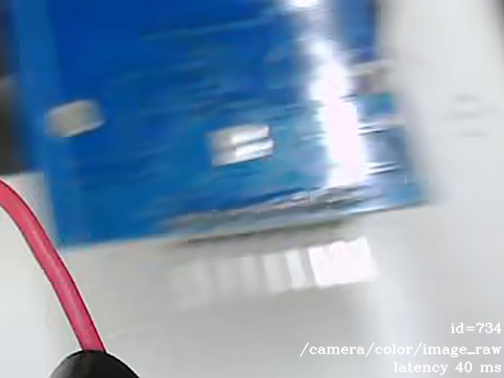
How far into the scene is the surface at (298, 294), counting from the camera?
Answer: 29.3 centimeters
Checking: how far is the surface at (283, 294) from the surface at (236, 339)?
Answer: 1.8 centimeters
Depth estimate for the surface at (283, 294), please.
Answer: 29.2 centimeters
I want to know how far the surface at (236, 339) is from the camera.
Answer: 28.8 centimeters
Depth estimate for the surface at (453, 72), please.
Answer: 31.7 centimeters
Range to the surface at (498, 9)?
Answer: 32.5 centimeters
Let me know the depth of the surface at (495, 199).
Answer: 30.3 centimeters
